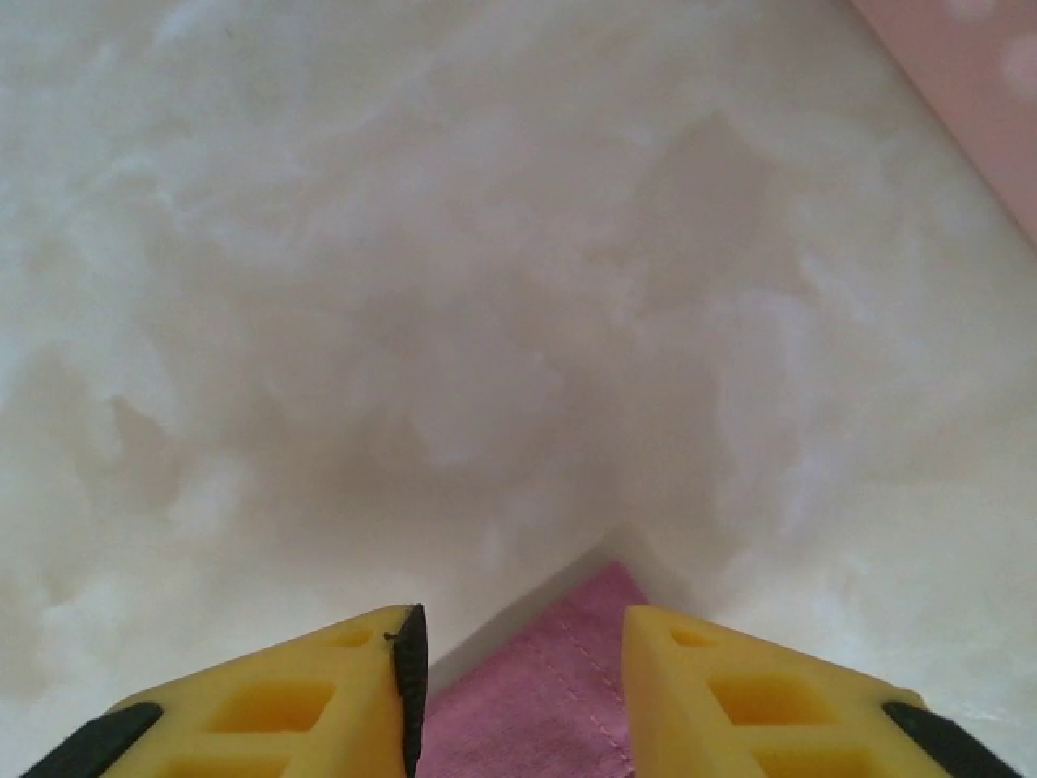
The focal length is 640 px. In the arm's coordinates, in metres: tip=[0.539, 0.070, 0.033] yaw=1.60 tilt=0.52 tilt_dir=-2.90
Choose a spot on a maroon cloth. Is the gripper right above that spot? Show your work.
Maroon cloth: pixel (567, 689)
Where the gripper would land: (535, 600)
Error right in the picture ≈ 0.006 m
Error up in the picture ≈ -0.015 m
Picture right, in the arm's axes = (cos(yaw), sin(yaw)) = (cos(1.60), sin(1.60)) = (-0.029, 1.000)
Picture up, in the arm's axes = (-sin(yaw), cos(yaw)) = (-1.000, -0.029)
Move = error right × picture right + error up × picture up = 0.006 × (-0.029, 1.000) + (-0.015) × (-1.000, -0.029) = (0.015, 0.006) m
Goal = tip + move = (0.539, 0.070) + (0.015, 0.006) = (0.554, 0.076) m
Distance to move = √(0.015² + 0.006²) = 0.016 m
Lined up (within 0.02 m)? 0.016 < 0.02, so yes
